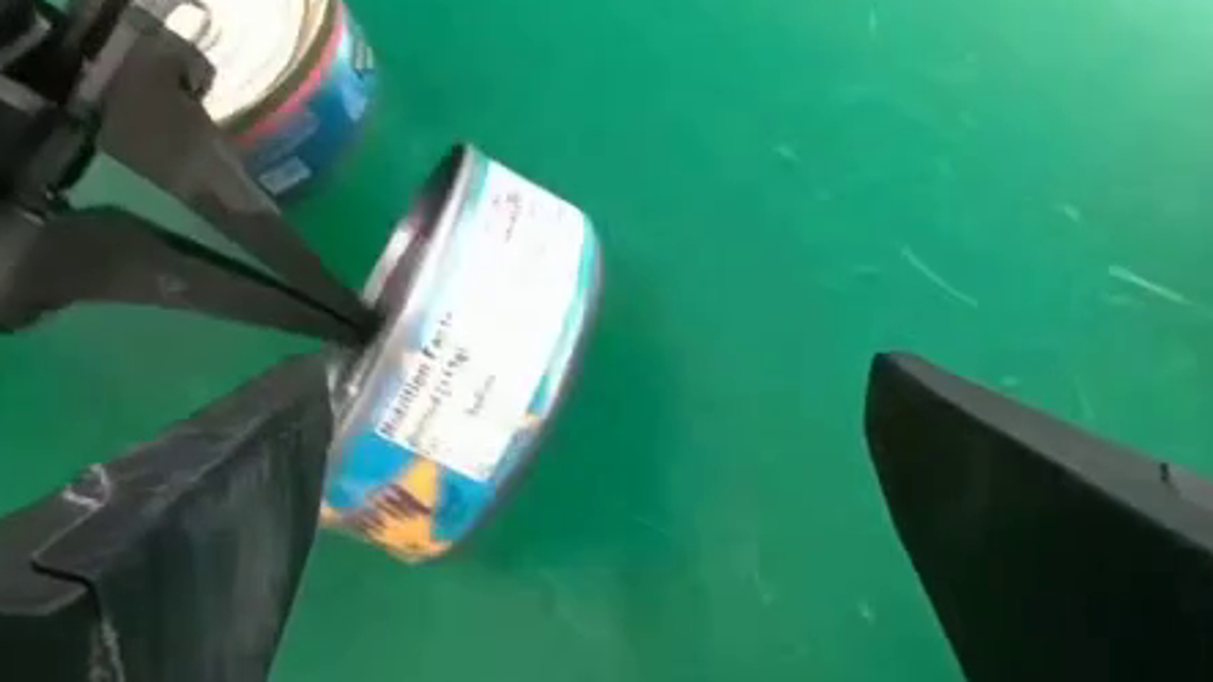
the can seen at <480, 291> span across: 0.039 m.
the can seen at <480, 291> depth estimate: 0.178 m.
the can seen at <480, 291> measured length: 0.081 m.
